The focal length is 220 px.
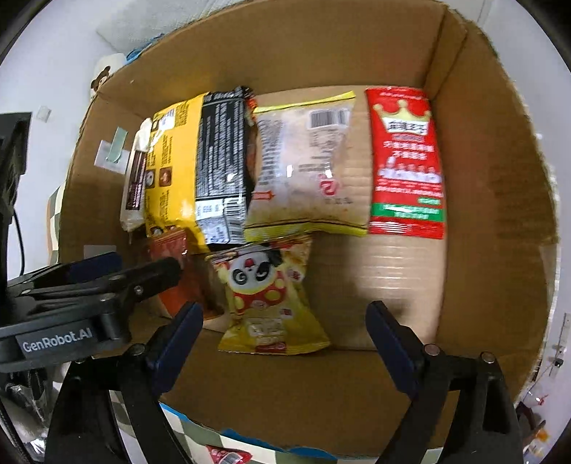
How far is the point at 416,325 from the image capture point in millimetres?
163

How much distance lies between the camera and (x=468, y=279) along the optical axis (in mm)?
124

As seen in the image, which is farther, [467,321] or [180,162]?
[180,162]

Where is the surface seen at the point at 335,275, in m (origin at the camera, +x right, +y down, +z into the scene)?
(0.041, 0.036, 0.182)

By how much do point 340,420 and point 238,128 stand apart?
8.68 inches

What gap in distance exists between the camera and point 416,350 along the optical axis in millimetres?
70

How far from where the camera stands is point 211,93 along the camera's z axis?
0.597 feet

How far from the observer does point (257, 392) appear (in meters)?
0.129

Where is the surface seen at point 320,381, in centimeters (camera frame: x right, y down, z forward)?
(2.5, 11.0, 13.9)

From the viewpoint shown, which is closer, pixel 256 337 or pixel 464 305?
pixel 464 305

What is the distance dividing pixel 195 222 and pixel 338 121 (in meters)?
0.143

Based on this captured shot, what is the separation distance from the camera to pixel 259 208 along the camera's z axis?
0.555ft

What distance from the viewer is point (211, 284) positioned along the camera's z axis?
0.664ft

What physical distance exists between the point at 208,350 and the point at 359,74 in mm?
291

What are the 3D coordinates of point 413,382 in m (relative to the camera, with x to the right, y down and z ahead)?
(0.047, 0.054, 0.058)

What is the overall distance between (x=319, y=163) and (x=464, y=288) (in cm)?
15.0

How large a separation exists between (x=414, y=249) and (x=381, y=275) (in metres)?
0.037

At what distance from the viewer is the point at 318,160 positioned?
16.3 cm

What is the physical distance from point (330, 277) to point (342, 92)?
0.166 meters

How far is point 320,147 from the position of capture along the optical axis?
16.3cm

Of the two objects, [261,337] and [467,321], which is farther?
[261,337]
